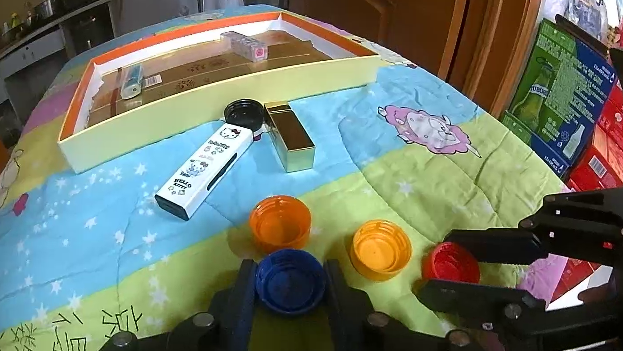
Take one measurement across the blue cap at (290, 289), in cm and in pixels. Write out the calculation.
Actual size ≈ 2.9 cm
Opposite edges: (290, 248), (290, 315)
Size in the image = 315 - 248 = 67 px
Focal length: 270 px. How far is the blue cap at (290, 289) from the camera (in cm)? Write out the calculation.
Distance = focal length * actual size / size in the image = 270 * 2.9 / 67 = 11.7 cm
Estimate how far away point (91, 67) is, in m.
0.257
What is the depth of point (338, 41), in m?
0.283
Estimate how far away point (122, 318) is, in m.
0.105
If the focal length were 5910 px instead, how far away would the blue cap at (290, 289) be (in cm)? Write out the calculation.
Distance = focal length * actual size / size in the image = 5910 * 2.9 / 67 = 255.8 cm
